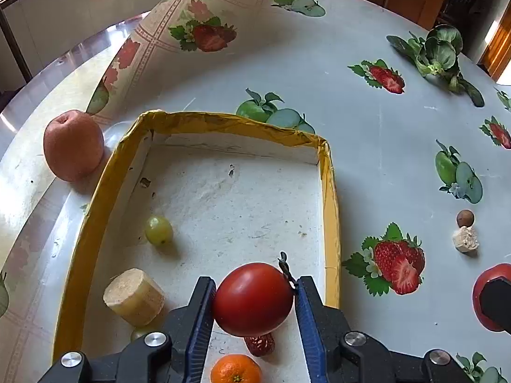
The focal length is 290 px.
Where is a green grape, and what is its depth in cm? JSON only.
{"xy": [159, 230], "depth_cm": 22.5}
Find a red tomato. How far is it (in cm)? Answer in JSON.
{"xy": [252, 299], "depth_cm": 10.4}
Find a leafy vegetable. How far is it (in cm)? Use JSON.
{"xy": [439, 57], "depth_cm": 37.5}
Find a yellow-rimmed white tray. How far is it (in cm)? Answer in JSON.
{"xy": [329, 203], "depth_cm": 24.0}
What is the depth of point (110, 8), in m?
0.930
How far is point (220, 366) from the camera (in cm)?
17.2
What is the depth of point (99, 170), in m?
0.275
